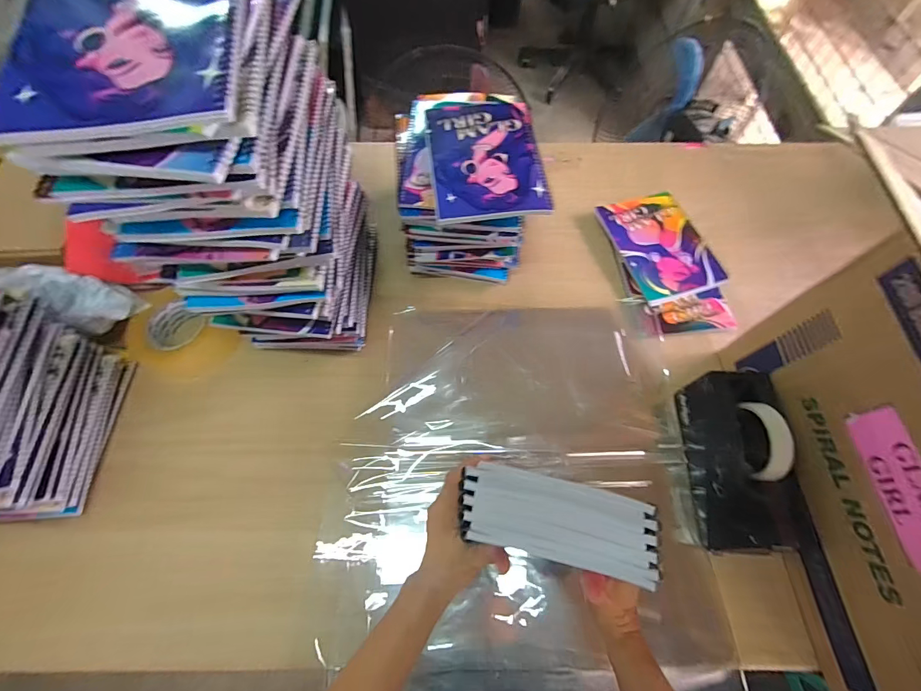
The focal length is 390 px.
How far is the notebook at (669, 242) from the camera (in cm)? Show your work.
Endpoints: (637, 198), (688, 295)
Real size ≈ 18.1 cm
Apparent size = √((688 - 637)² + (295 - 198)²) = 110 px
Depth = focal length · real size / apparent size = 390 · 18.1 / 110 = 64.2 cm
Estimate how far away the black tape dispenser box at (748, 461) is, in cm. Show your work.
Endpoints: (724, 371), (754, 551)
Real size ≈ 21.4 cm
Apparent size = √((754 - 724)² + (551 - 371)²) = 182 px
Depth = focal length · real size / apparent size = 390 · 21.4 / 182 = 45.9 cm
